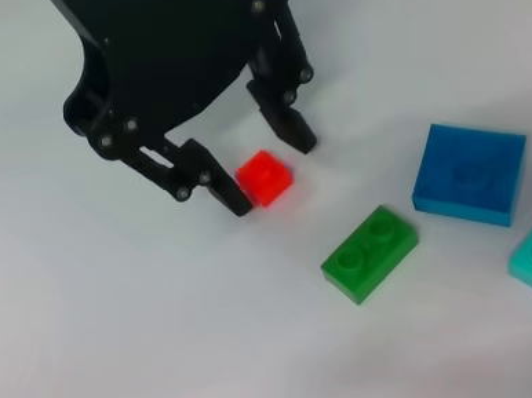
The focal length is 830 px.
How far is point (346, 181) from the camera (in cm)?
31.4
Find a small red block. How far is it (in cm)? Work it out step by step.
Pixel: (263, 176)
Edge pixels: (248, 162), (280, 194)
Size in pixels = sqrt((280 - 248)^2 + (194 - 162)^2) = 45 px
True size ≈ 1.7 cm
Distance = focal length * true size / size in pixels = 830 * 1.7 / 45 = 31.4 cm
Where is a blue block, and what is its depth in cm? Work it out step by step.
Pixel: (472, 168)
Edge pixels: (461, 218), (476, 131)
Size in pixels = sqrt((476 - 461)^2 + (218 - 131)^2) = 88 px
True size ≈ 3.2 cm
Distance = focal length * true size / size in pixels = 830 * 3.2 / 88 = 30.2 cm
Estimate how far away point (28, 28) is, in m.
0.43
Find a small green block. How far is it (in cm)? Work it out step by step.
Pixel: (370, 252)
Edge pixels: (338, 287), (402, 219)
Size in pixels = sqrt((402 - 338)^2 + (287 - 219)^2) = 93 px
True size ≈ 3.2 cm
Distance = focal length * true size / size in pixels = 830 * 3.2 / 93 = 28.6 cm
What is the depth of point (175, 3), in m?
0.25
